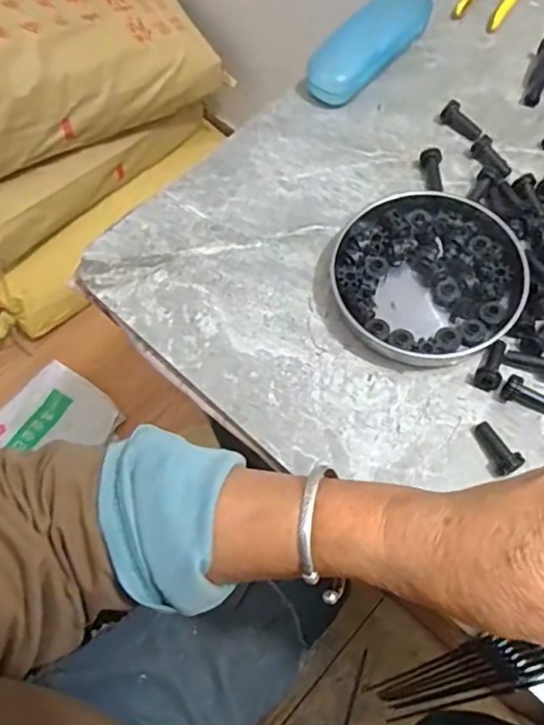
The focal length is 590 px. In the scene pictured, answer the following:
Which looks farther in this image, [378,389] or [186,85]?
[186,85]

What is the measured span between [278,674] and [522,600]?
43.8 cm

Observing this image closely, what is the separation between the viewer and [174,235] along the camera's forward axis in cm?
49.2

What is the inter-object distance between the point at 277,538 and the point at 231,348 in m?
0.21

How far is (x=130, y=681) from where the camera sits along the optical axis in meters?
0.51

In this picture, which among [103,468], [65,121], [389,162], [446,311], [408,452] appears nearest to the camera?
[103,468]

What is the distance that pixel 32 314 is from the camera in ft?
4.29

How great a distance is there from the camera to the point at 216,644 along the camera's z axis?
540 mm

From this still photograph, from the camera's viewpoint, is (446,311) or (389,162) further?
(389,162)

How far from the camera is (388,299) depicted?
455 millimetres

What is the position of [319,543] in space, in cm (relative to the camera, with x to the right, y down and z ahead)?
(2.0, 7.5, 24.1)

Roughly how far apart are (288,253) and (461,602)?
0.33 m

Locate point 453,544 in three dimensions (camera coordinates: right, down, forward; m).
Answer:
(0.066, 0.066, 0.210)

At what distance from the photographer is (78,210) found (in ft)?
4.03

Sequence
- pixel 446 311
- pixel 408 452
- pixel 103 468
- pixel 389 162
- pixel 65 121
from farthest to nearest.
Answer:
1. pixel 65 121
2. pixel 389 162
3. pixel 446 311
4. pixel 408 452
5. pixel 103 468

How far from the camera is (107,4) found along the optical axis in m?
1.12

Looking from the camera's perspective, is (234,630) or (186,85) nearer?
(234,630)

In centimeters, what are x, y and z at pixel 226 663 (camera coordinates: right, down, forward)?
(-4.2, 27.7, 53.4)

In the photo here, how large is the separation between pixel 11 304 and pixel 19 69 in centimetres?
46.9

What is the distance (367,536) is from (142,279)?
0.31 meters

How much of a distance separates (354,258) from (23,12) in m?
0.89

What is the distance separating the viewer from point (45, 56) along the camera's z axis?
1030 mm

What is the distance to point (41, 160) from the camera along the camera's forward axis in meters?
1.12
